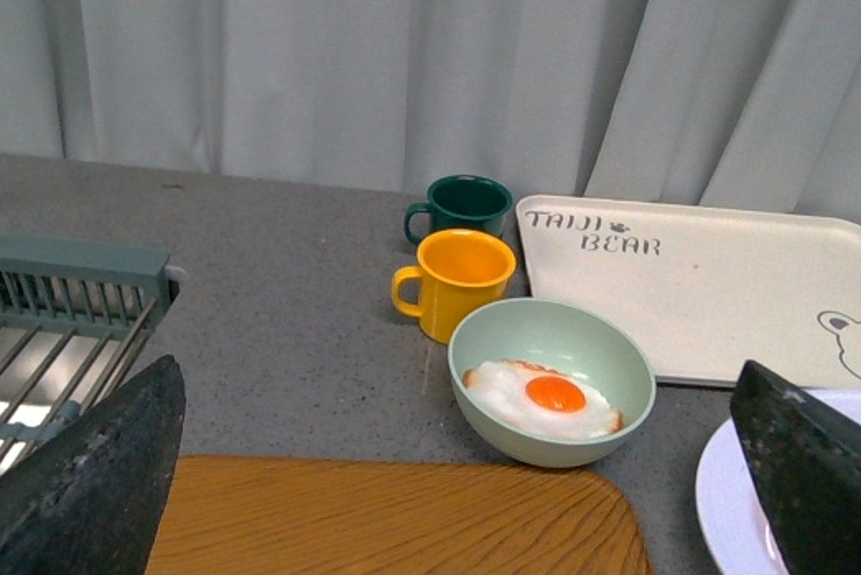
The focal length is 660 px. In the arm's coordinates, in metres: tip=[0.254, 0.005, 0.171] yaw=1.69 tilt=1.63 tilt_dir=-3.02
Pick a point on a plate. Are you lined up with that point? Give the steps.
Plate: pixel (731, 516)
Going straight down, the gripper lands: below the picture
Offset right in the picture ~ 0.189 m
Offset up in the picture ~ 0.181 m
Picture right, in the arm's axes = (cos(yaw), sin(yaw)) = (cos(1.69), sin(1.69)) = (-0.119, 0.993)
Picture up, in the arm's axes = (-sin(yaw), cos(yaw)) = (-0.993, -0.119)
Move = offset right * picture right + offset up * picture up = 0.189 * (-0.119, 0.993) + 0.181 * (-0.993, -0.119) = (-0.202, 0.166) m
Goal = tip + move = (0.254, 0.005) + (-0.202, 0.166) = (0.052, 0.171) m
Distance to move = sqrt((-0.202)**2 + 0.166**2) = 0.261 m
Lined up (within 0.02 m)? 0.261 >= 0.02, so no
